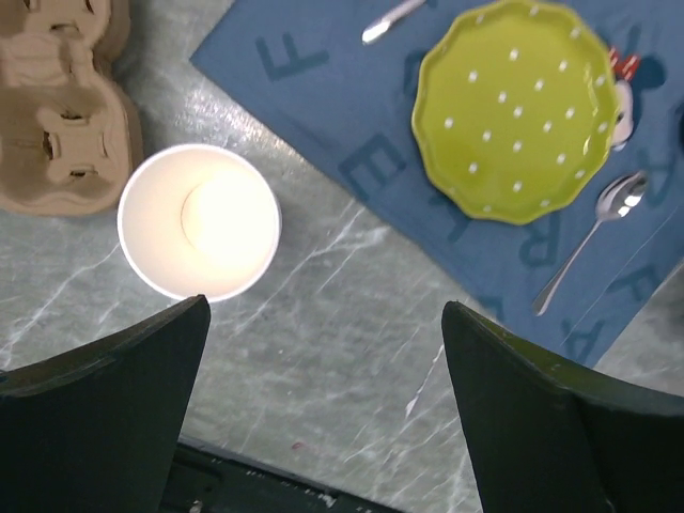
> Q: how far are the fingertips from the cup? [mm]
198 millimeters
